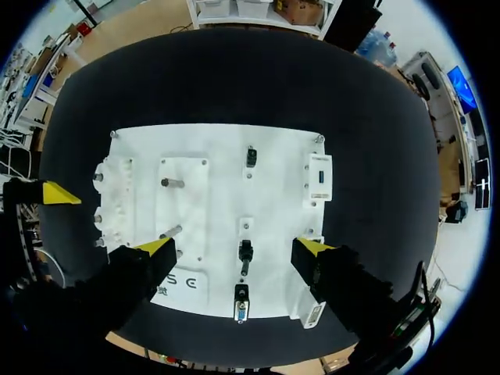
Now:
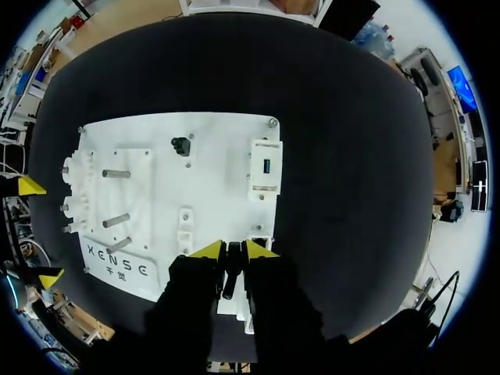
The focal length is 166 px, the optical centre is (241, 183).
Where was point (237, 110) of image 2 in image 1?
[288, 126]
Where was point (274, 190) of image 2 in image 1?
[326, 197]
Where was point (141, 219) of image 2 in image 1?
[195, 231]
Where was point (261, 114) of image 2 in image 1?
[309, 130]
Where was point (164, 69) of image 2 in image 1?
[209, 79]
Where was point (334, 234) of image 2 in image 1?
[365, 233]
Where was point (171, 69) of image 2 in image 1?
[217, 80]
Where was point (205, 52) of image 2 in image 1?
[248, 67]
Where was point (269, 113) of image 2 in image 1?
[315, 130]
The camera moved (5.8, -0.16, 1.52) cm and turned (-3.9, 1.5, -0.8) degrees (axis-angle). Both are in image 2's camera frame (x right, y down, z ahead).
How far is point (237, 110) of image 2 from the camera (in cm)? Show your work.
Match in image 1: (288, 126)
Lens distortion: too large to triangulate
Depth ≈ 17.2 cm
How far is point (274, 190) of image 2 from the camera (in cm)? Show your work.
Match in image 1: (326, 197)
Lens distortion: too large to triangulate
Depth ≈ 14.7 cm
